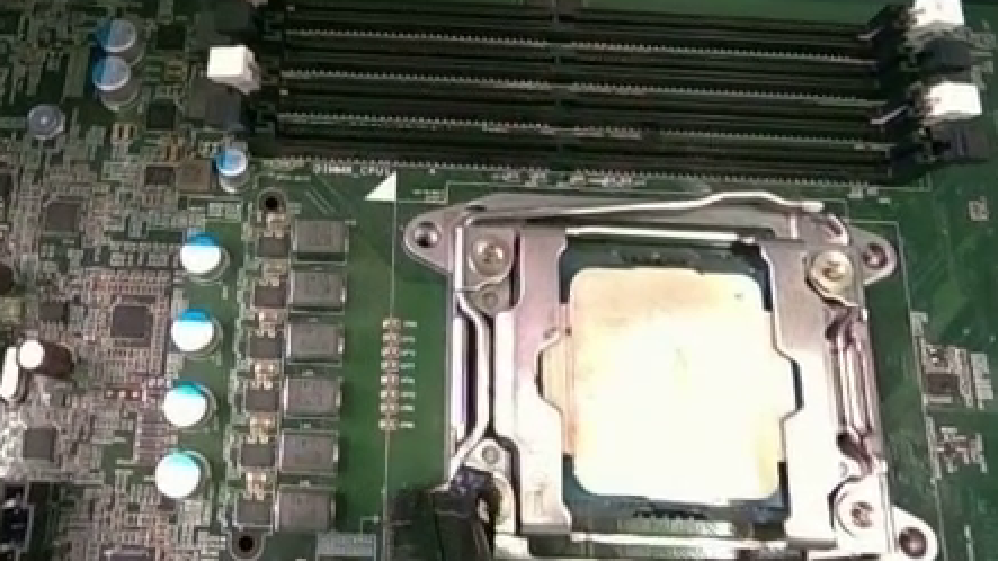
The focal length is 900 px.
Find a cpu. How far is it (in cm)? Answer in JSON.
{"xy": [667, 384], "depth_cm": 17.1}
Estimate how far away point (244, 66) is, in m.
0.178
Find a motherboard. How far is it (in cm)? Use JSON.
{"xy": [113, 327], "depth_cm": 17.8}
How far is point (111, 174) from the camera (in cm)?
18.9
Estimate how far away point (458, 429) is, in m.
0.171
